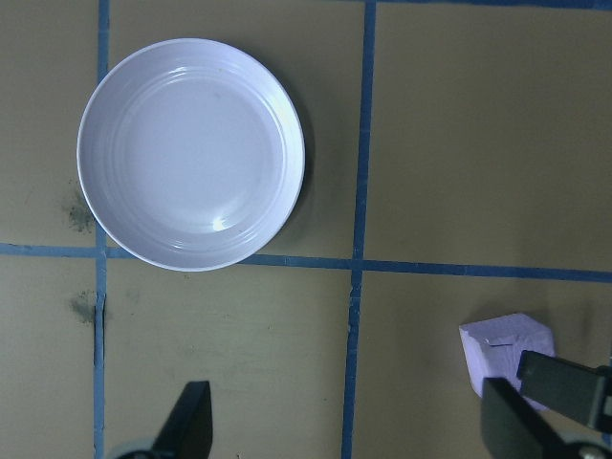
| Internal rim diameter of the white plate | 190 mm |
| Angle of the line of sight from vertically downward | 5 deg |
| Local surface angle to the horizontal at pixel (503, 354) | 4 deg |
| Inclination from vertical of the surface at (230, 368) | 90 deg |
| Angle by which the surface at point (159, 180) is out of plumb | 88 deg |
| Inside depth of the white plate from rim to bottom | 22 mm |
